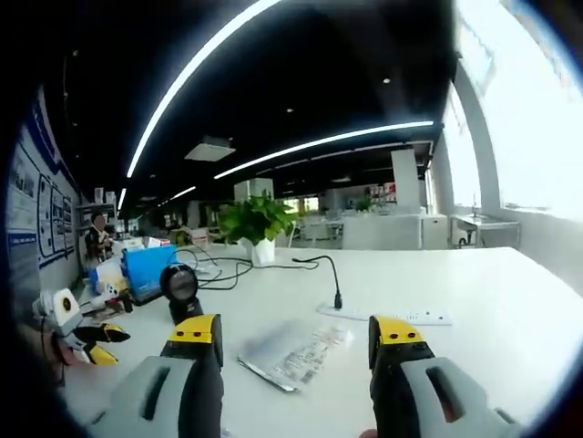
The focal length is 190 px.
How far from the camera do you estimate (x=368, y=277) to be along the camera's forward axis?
1.843 feet

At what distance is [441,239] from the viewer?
7.074 ft

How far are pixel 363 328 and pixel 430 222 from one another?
2.627 metres

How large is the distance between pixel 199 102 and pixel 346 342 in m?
3.306

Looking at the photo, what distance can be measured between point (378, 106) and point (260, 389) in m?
3.671

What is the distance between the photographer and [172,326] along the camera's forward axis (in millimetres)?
318

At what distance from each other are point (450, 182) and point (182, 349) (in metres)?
4.465

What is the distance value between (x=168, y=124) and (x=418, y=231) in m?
3.878

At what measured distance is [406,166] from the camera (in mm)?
4579

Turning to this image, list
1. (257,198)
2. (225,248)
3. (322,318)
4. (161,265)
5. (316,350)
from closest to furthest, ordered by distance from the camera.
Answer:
(316,350), (322,318), (161,265), (257,198), (225,248)

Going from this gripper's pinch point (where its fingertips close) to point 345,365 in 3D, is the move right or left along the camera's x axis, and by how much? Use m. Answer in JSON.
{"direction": "right", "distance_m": 0.050}

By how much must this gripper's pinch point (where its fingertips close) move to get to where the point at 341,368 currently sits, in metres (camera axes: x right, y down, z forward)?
(0.043, 0.149, 0.091)

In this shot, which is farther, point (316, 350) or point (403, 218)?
point (403, 218)

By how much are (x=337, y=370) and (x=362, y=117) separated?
3792 mm

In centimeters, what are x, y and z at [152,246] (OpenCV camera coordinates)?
(-55.9, 8.0, 55.3)

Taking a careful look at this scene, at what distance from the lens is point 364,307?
0.392 metres

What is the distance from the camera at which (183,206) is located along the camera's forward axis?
5.385 metres

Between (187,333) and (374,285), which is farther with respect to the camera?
(374,285)

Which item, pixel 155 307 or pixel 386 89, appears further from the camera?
pixel 386 89

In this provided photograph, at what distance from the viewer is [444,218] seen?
6.920 ft

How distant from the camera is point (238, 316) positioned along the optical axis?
0.394 meters

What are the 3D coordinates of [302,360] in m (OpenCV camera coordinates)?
(-0.001, 0.201, 0.237)

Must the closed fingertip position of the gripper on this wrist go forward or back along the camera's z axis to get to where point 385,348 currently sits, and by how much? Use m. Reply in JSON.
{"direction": "back", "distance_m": 0.059}

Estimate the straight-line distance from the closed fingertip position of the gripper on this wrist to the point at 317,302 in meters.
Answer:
0.344

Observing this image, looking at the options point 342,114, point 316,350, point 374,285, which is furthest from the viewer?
point 342,114

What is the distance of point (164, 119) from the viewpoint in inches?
91.22

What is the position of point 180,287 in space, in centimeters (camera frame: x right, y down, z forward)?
(-26.3, 13.4, 33.8)
